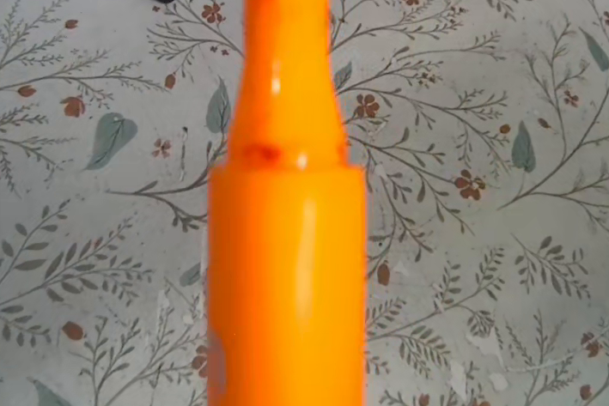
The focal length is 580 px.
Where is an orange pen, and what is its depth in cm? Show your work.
Location: (285, 236)
Endpoints: (208, 253), (367, 253)
Apparent span = 367 - 208 = 159 px
True span ~ 1.5 cm
Distance = focal length * true span / apparent span = 580 * 1.5 / 159 = 5.5 cm
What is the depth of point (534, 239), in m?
0.345
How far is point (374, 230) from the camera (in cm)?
32.0
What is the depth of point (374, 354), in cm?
29.4
